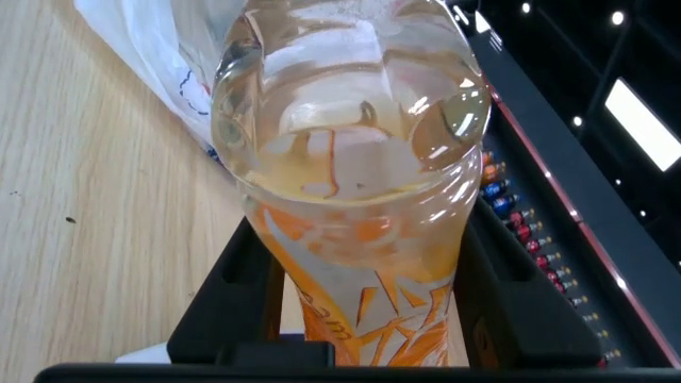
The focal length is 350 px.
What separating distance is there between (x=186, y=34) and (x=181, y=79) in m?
0.112

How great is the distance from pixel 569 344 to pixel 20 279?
0.195 metres

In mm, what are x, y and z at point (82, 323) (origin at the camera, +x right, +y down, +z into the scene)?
(-117, 60, 160)

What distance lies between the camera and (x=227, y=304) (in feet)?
0.245

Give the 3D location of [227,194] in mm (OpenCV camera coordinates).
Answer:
(-100, 0, 319)

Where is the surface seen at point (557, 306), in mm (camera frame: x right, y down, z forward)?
(47, 24, 72)

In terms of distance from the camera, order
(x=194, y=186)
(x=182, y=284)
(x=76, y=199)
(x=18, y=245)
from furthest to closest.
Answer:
(x=194, y=186) > (x=182, y=284) > (x=76, y=199) > (x=18, y=245)

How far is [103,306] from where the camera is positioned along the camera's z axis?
0.566 feet

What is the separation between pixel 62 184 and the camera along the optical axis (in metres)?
0.180

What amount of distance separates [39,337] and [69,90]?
0.145 metres

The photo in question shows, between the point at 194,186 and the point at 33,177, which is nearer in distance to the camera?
the point at 33,177

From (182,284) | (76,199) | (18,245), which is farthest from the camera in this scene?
(182,284)

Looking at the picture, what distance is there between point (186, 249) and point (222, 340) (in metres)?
0.193

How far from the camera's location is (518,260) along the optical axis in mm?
84

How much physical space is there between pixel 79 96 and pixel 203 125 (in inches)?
3.52

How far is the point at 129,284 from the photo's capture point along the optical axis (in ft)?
0.625

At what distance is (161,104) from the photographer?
0.285 meters

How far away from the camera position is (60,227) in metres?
0.170

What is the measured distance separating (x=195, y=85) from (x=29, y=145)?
0.149 meters

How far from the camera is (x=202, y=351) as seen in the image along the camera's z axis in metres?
0.065

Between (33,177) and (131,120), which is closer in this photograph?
(33,177)

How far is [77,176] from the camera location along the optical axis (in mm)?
190

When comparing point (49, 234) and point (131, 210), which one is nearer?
point (49, 234)
